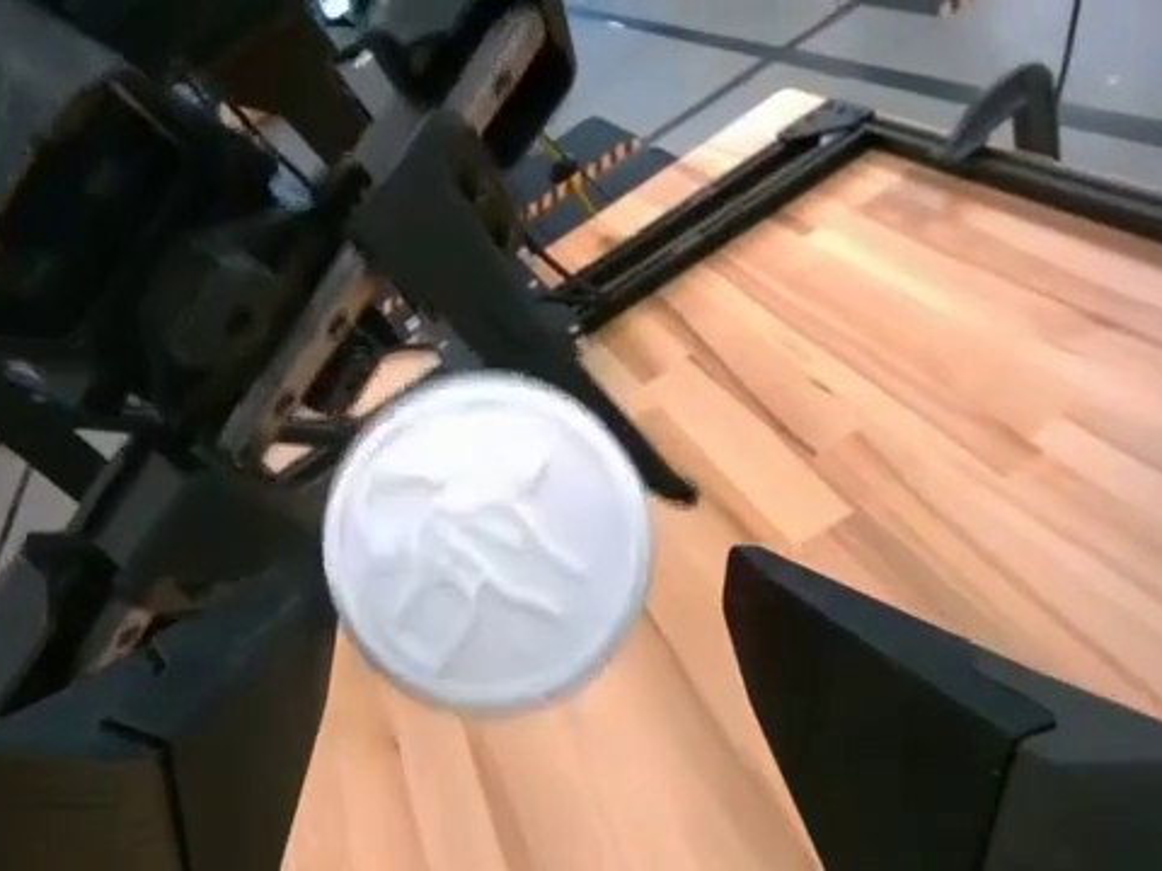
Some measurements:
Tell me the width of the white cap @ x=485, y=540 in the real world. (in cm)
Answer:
3.5 cm
